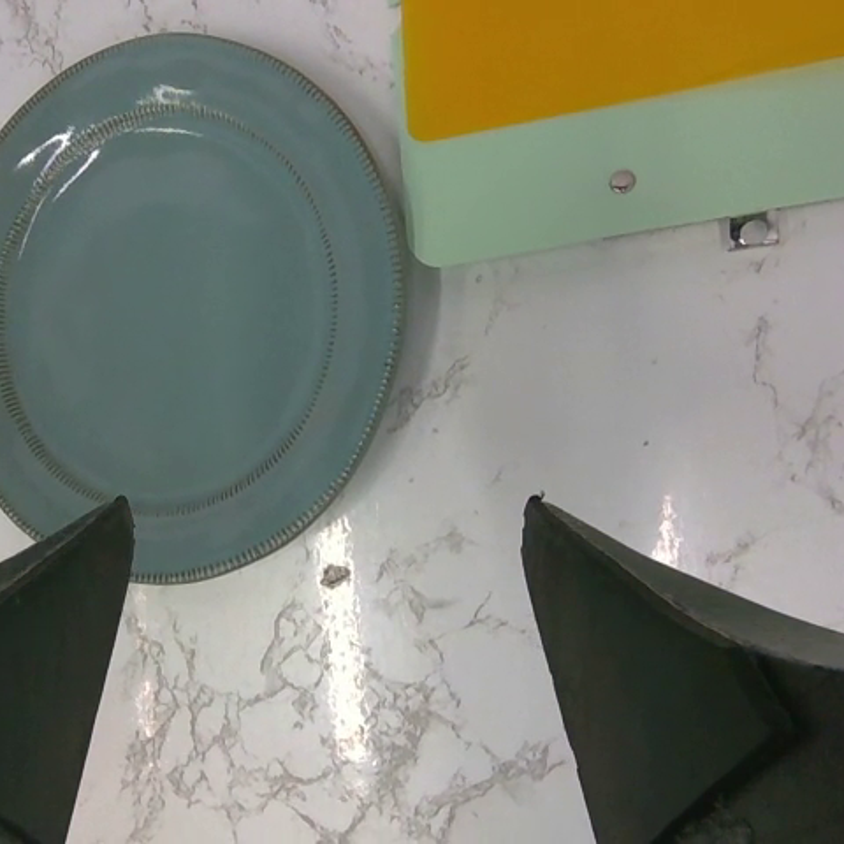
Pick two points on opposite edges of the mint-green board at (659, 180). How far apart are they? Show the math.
Real size ≈ 4.2 cm
Edges: (648, 100), (666, 226)
Apparent size = √((666 - 648)² + (226 - 100)²) = 127 px
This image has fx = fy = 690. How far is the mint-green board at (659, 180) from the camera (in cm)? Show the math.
Depth = focal length × real size / apparent size = 690 × 4.2 / 127 = 22.8 cm
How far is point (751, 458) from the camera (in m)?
0.22
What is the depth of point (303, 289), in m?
0.26
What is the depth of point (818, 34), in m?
0.21
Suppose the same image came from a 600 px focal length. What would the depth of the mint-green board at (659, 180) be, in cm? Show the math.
Depth = focal length × real size / apparent size = 600 × 4.2 / 127 = 19.8 cm
